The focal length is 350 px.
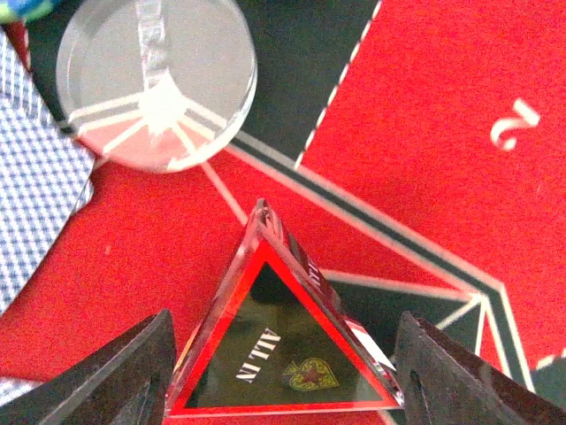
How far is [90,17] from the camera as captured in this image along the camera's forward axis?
10.7 cm

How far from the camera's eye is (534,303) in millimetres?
97

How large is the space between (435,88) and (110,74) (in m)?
0.099

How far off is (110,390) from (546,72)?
137mm

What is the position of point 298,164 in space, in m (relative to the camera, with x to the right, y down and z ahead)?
(0.004, -0.015, 0.105)

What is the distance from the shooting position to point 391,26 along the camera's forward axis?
105mm

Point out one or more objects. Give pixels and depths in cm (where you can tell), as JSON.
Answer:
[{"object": "clear disc", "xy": [155, 85]}, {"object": "mat", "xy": [424, 107], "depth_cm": 10.3}]

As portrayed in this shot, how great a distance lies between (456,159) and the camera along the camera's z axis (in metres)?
0.101

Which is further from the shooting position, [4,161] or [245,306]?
[4,161]

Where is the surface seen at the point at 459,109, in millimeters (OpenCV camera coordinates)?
(52, -31, 102)

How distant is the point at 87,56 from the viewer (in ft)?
0.350

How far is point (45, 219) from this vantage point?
0.108 m

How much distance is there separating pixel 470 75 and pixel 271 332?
93mm

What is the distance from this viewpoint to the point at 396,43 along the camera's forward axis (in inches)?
4.12

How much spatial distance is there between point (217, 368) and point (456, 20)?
120 mm

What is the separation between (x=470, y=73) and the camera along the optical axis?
0.102 metres
